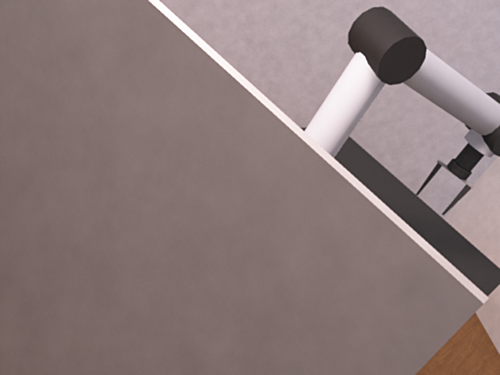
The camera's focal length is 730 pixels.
Operator: From this vantage point, how far off is the spot at pixel (472,111)?
a) 87 cm
b) 162 cm
c) 305 cm
d) 571 cm
Robot: b
Operator: How far back from the lens is the spot at pixel (387,125)?
a) 447 cm
b) 250 cm
c) 78 cm
d) 140 cm
Robot: a
Operator: the depth at the spot at pixel (343,136)?
a) 75 cm
b) 595 cm
c) 299 cm
d) 150 cm
Robot: d
Operator: What's the difference between how far the spot at pixel (70,24) is and how far the spot at pixel (313,171) is from the camera?
a) 58 cm
b) 28 cm
c) 6 cm
d) 13 cm
Robot: d
Operator: depth of the spot at pixel (319,126)
a) 84 cm
b) 266 cm
c) 150 cm
Robot: c
